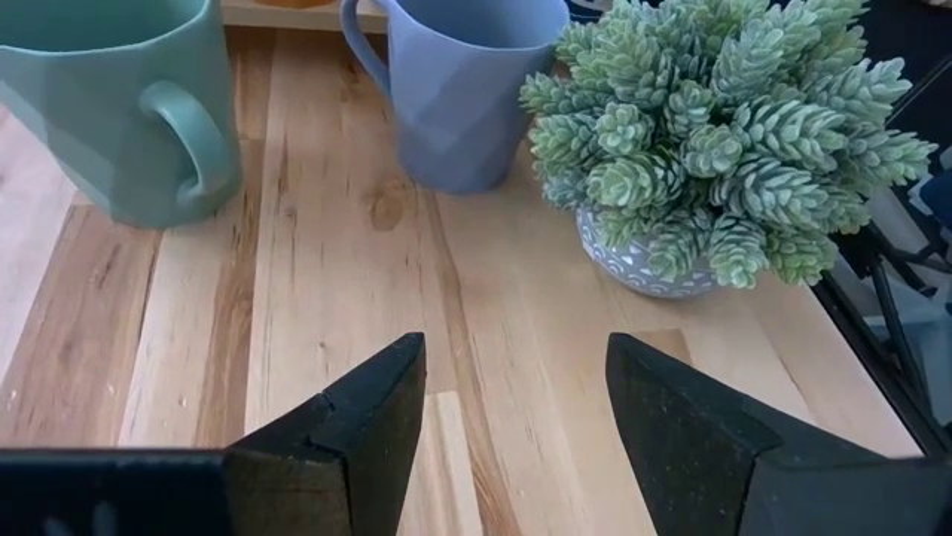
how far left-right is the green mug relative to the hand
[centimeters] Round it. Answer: left by 14cm
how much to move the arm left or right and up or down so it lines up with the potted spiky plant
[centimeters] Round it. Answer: right by 7cm, then up by 4cm
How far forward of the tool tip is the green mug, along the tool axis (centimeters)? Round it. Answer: 9cm
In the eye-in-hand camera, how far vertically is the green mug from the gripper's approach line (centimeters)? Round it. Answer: up by 6cm
